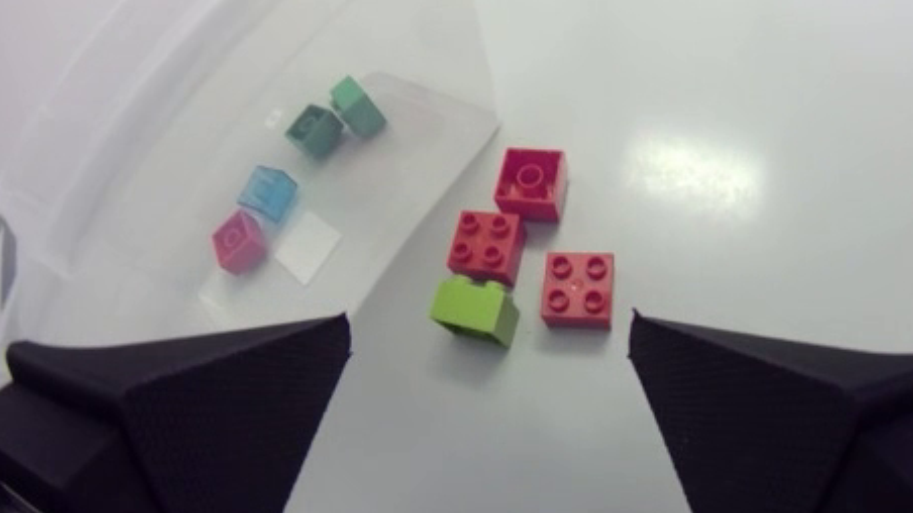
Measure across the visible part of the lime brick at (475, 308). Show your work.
Physical size: about 2.4 cm
Edges: (468, 334), (484, 282)
Size in pixels = sqrt((484 - 468)^2 + (334 - 282)^2) = 54 px
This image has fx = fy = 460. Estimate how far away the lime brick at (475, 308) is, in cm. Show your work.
Distance from the camera = focal length * physical size / size in pixels = 460 * 2.4 / 54 = 20.4 cm
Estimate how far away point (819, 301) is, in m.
0.178
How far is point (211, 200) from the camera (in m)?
0.141
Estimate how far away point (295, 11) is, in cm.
13.2
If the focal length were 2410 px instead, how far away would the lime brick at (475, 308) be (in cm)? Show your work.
Distance from the camera = focal length * physical size / size in pixels = 2410 * 2.4 / 54 = 107.1 cm
